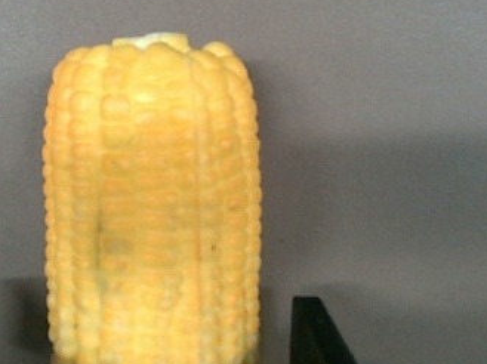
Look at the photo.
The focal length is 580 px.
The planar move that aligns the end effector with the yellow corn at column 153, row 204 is 0.3 in to the right and 1.7 in up.
